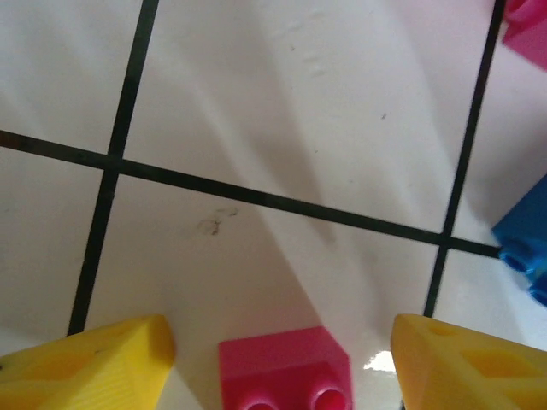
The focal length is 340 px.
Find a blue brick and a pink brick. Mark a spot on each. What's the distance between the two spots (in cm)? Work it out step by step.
Blue brick: pixel (526, 248), depth: about 9.8 cm
Pink brick: pixel (284, 369), depth: about 7.9 cm
Difference in the image plane: about 7.6 cm
Depth difference = 9.8 - 7.9 = 1.9 cm
Total distance = sqrt(difference in the image plane^2 + depth difference^2) = sqrt(7.6^2 + 1.9^2) = 7.8 cm
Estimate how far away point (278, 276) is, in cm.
9.6
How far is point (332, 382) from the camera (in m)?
0.08
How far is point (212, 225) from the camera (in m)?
0.09
